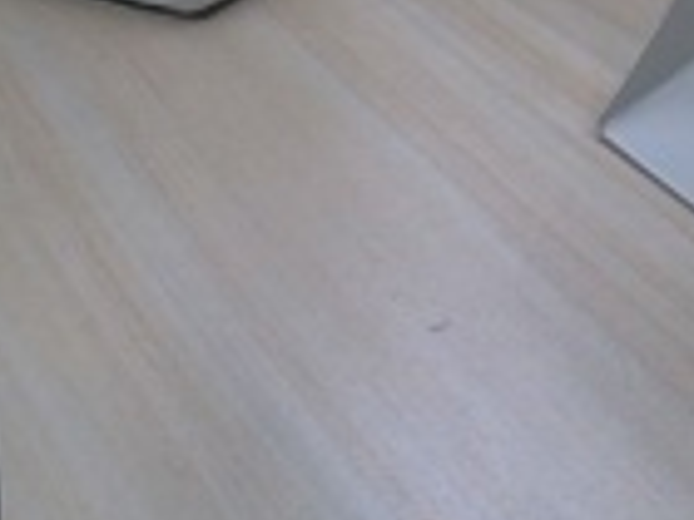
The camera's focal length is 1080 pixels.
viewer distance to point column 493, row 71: 181 millimetres.
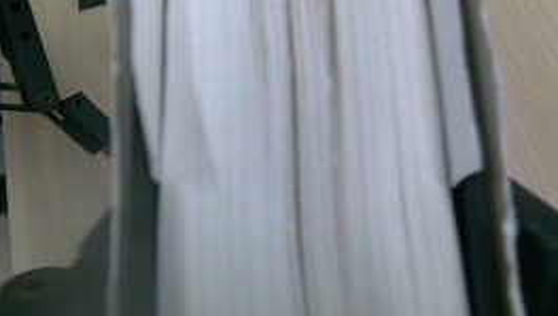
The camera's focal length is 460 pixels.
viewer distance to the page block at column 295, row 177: 71 millimetres.
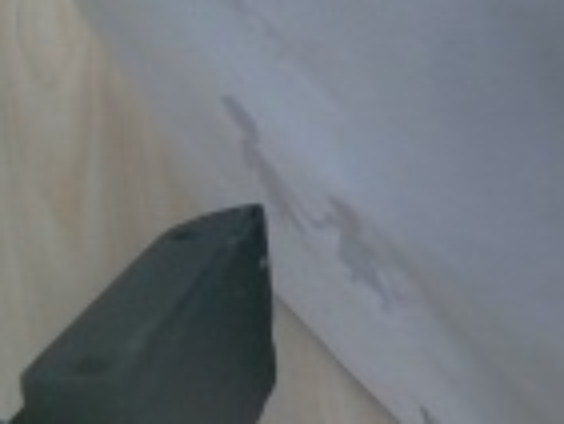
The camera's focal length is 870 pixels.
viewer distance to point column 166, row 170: 281 millimetres.
